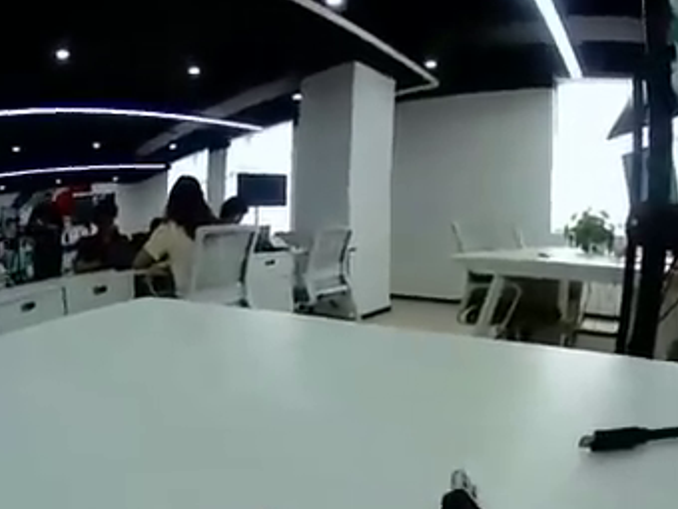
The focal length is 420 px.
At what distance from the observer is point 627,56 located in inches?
127.85

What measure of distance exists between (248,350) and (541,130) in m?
4.626

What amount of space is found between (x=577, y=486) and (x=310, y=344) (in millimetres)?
282

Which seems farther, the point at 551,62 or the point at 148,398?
the point at 551,62

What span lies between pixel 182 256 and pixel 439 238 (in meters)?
3.540

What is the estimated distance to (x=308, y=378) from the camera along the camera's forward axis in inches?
11.52

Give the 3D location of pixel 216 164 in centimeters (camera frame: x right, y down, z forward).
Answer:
(-223.7, -163.7, 721.3)

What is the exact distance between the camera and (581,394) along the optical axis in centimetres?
22.2

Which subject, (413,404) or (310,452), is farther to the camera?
(413,404)

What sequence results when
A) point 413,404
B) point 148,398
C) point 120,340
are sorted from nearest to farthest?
point 413,404 → point 148,398 → point 120,340

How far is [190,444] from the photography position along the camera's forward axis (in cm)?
19.9

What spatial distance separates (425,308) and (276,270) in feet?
7.137

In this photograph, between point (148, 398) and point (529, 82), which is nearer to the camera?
point (148, 398)

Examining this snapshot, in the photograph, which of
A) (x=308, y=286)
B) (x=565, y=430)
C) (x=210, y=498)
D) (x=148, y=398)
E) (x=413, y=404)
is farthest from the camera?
(x=308, y=286)

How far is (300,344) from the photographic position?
1.271 feet

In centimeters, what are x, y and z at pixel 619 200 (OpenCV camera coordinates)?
(282.5, -69.2, 365.8)

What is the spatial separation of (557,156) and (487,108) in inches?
39.96

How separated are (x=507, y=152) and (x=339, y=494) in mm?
4791

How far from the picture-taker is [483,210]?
4565mm

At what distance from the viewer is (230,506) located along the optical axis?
14.5cm

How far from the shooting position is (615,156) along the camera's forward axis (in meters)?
3.674

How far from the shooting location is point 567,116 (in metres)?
3.988

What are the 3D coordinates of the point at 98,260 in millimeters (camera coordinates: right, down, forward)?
(-1806, -55, 2763)
